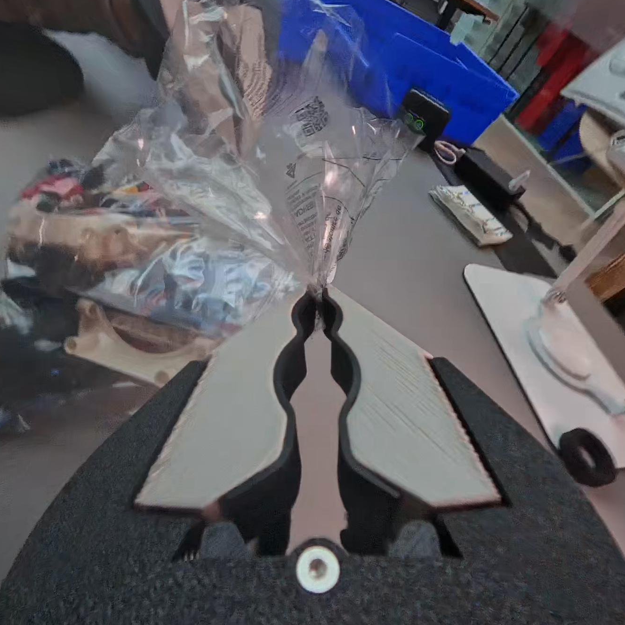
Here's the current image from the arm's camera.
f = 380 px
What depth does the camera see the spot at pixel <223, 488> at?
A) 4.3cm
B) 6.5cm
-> B
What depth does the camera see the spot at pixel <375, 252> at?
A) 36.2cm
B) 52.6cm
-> A
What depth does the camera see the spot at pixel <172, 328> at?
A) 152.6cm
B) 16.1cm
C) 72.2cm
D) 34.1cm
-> B
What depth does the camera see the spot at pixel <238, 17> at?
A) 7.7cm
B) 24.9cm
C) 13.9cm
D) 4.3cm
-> C
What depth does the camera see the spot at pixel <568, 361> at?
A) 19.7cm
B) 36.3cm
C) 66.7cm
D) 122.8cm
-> B
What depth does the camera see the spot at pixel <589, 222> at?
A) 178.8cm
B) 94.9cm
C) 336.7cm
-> C
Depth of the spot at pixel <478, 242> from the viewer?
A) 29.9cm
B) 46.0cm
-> B
